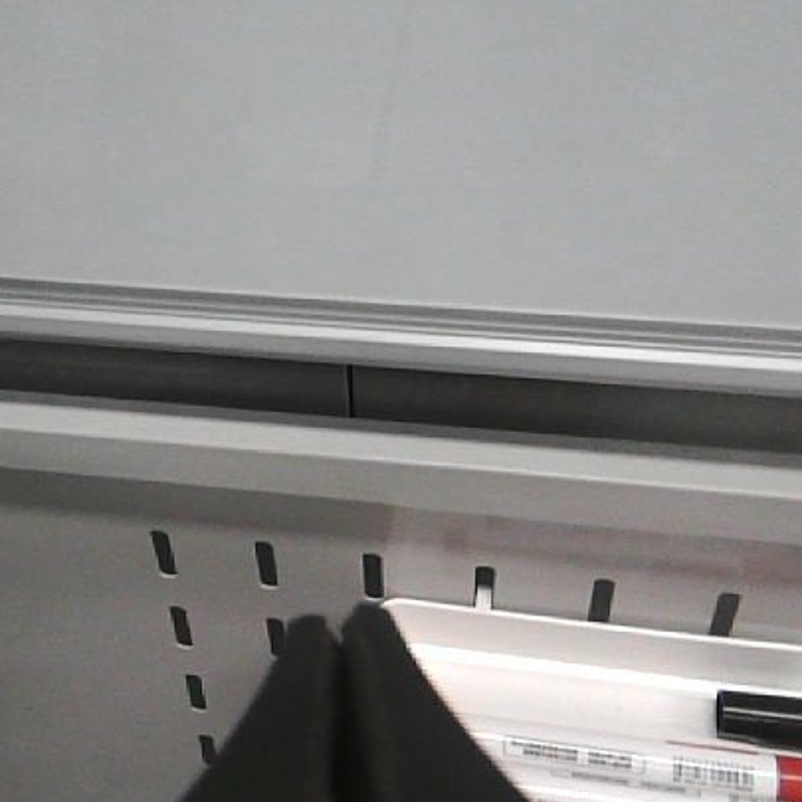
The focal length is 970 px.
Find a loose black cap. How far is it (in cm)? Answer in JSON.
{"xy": [771, 717], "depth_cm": 32.4}
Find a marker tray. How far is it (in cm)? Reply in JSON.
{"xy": [555, 636], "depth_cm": 34.7}
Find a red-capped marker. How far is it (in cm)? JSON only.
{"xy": [694, 771], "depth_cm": 31.4}
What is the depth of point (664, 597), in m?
0.333
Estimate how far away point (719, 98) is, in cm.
22.1
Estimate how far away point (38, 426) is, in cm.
32.1
